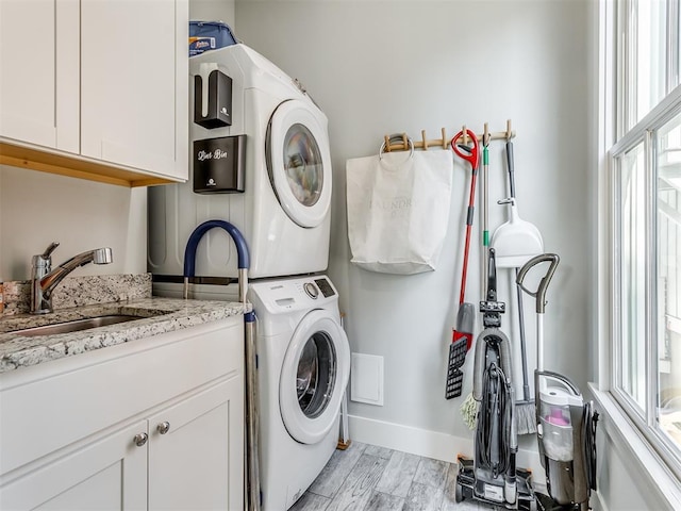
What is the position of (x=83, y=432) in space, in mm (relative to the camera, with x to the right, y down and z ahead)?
(-605, 417, 853)

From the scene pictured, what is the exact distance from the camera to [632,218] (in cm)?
142

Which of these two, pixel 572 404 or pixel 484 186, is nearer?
pixel 572 404

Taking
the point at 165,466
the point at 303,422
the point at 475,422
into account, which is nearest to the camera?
the point at 165,466

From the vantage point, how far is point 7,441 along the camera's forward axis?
72cm

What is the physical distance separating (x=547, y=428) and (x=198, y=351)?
4.53 ft

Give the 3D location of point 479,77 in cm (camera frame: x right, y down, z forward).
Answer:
(76, -98, 199)

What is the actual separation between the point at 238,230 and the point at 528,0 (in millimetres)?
1895

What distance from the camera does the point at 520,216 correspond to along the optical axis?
1901mm

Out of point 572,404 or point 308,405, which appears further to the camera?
point 308,405

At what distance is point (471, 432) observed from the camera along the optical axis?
6.55ft

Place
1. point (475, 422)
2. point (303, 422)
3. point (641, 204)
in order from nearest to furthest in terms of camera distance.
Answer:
1. point (641, 204)
2. point (303, 422)
3. point (475, 422)

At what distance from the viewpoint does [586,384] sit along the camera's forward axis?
1.79 metres

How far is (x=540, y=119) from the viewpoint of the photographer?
1.88 meters

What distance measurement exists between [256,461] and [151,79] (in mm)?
1496

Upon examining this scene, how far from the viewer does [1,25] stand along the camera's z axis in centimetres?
91

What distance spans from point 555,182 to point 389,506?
1758 mm

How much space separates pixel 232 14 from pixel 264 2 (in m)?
0.26

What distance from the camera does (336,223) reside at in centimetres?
230

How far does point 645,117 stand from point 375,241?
122cm

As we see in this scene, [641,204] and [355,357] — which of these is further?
[355,357]

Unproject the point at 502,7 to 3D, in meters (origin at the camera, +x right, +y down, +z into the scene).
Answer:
(0.87, -1.32, 1.94)

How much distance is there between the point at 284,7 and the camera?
2459mm
